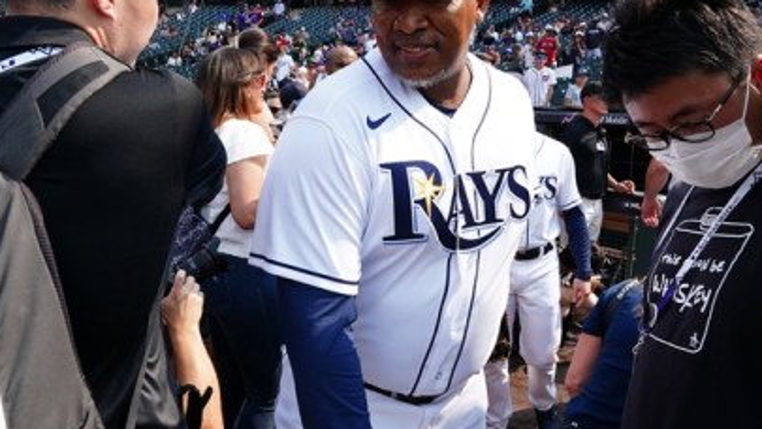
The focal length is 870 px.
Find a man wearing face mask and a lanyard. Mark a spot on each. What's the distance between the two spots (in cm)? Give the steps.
Man wearing face mask: at (591, 157), depth ≈ 367.6 cm
Lanyard: at (704, 234), depth ≈ 106.0 cm
Offset across the image ≈ 47.2 cm
Depth offset = 367.6 − 106.0 = 261.6 cm
Straight-line distance = √(offset across the image² + depth offset²) = √(47.2² + 261.6²) = 265.8 cm
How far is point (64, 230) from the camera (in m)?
0.911
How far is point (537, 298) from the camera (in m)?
2.493
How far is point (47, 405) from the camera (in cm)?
85.4
